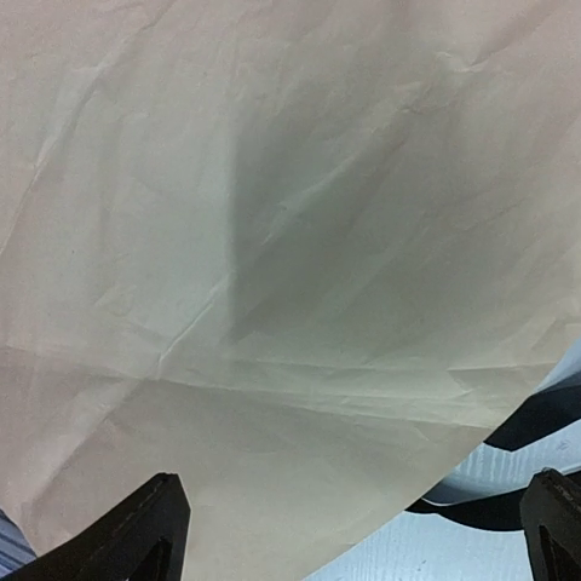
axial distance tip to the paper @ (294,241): 0.117 metres
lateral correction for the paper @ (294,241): left
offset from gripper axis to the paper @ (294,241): 0.029 metres to the left, 0.024 metres up
